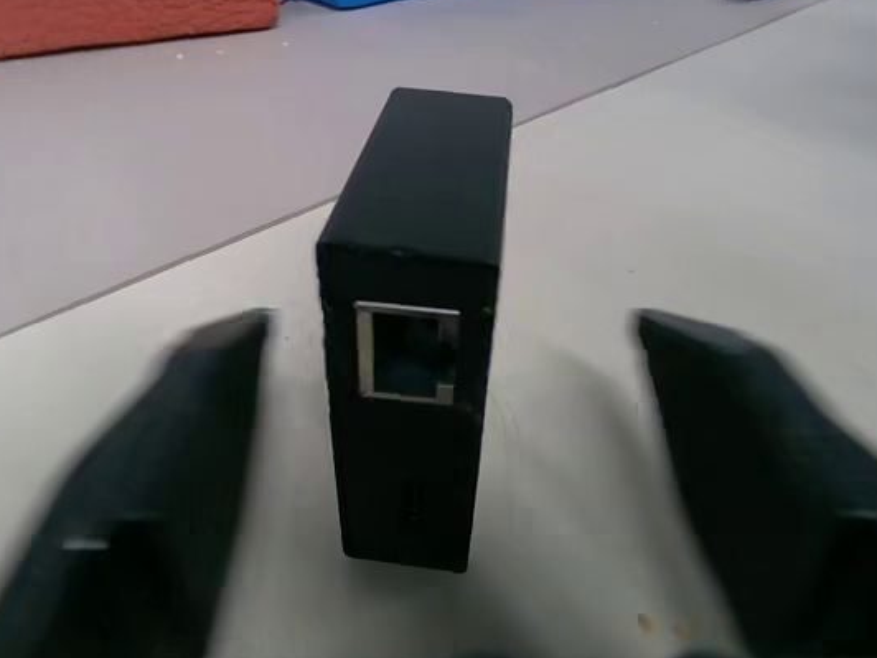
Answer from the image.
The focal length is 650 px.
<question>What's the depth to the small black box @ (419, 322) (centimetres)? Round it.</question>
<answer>approximately 7 centimetres</answer>
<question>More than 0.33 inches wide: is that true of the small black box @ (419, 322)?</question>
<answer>yes</answer>
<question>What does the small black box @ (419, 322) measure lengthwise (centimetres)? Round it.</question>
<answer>approximately 7 centimetres</answer>
